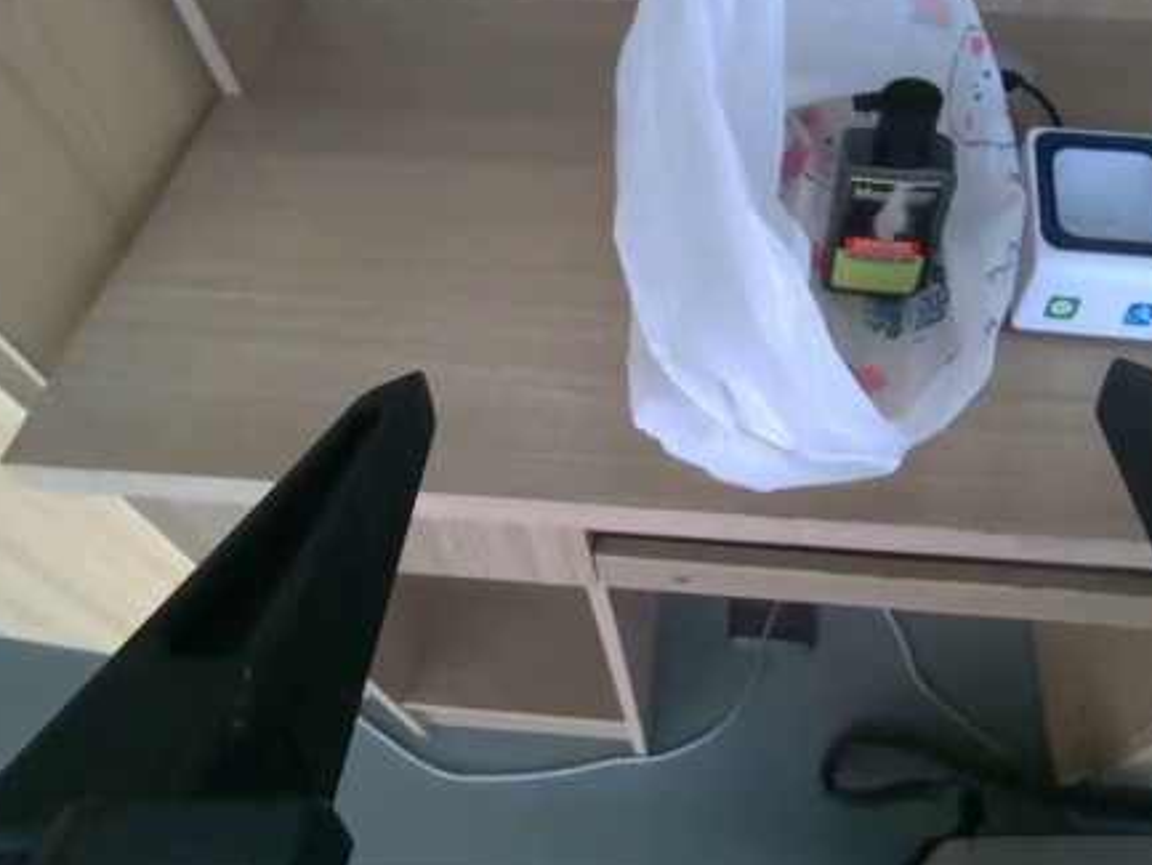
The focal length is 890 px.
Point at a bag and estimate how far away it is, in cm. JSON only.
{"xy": [796, 379], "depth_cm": 37.1}
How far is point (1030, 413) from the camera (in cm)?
49.9
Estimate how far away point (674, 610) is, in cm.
119.5
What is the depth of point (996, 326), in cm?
43.1
